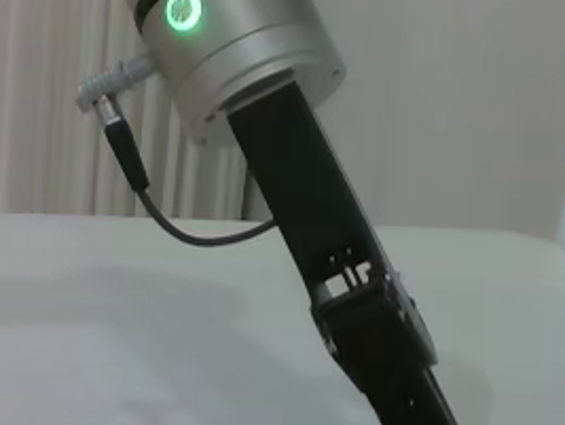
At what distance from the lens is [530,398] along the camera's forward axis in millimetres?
590

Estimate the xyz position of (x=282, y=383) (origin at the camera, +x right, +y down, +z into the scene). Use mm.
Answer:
(0, 76, 567)

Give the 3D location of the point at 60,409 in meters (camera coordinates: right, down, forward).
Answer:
(-0.089, 0.079, 0.511)

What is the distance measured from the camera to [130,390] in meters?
0.537

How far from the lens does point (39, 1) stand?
1.815 m

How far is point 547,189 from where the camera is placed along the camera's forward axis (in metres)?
1.162

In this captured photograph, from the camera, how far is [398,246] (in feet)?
2.629

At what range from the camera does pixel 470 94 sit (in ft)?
4.277

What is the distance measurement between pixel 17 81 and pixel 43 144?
10.0cm

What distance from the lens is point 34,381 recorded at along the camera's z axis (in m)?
0.533

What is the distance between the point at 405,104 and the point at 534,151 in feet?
0.940

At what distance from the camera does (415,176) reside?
1.419m

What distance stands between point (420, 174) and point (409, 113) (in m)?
0.077

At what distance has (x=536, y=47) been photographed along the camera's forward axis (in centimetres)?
118.6

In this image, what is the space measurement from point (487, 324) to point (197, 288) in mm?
154

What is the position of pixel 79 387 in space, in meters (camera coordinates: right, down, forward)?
(-0.085, 0.074, 0.532)
